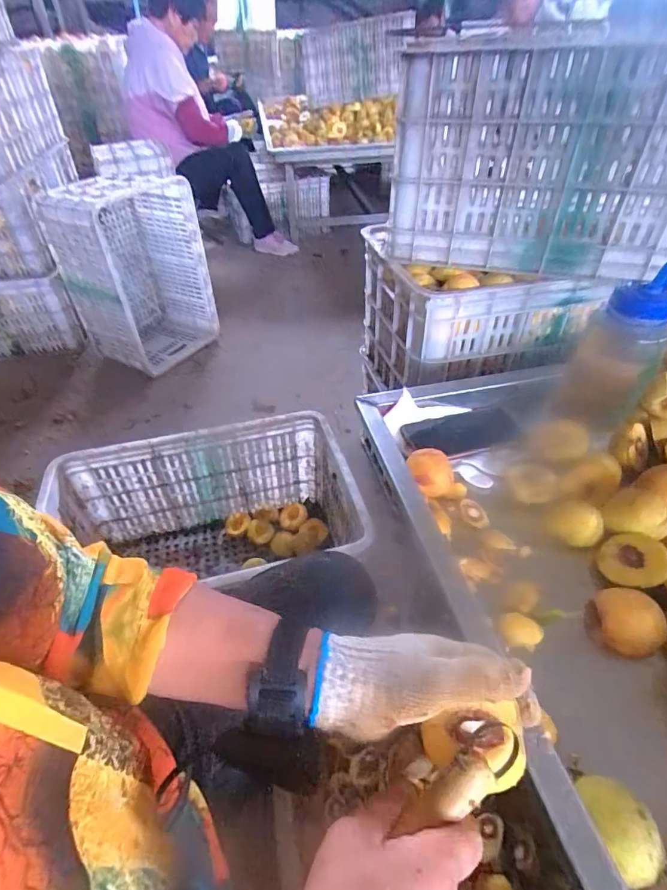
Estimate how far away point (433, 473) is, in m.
0.514
